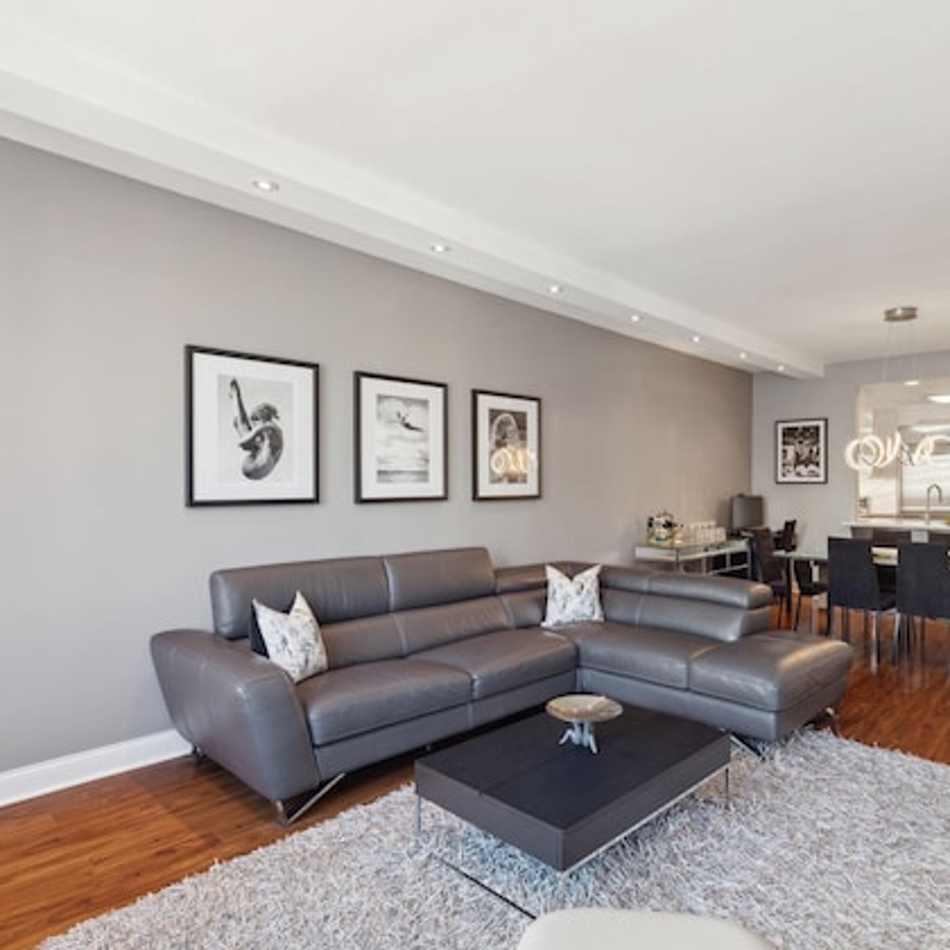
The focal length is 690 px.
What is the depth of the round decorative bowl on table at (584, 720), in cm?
263.7
